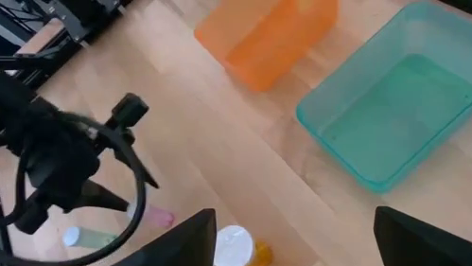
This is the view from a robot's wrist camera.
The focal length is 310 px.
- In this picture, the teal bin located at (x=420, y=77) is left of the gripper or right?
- right
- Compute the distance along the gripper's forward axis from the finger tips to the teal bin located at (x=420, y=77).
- 29.0 centimeters
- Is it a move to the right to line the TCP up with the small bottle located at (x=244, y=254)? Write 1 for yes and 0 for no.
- 0
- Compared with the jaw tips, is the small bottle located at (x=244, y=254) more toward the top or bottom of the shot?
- bottom
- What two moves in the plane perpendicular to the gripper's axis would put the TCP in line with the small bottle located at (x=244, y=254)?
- 3.5 centimeters left, 12.3 centimeters down
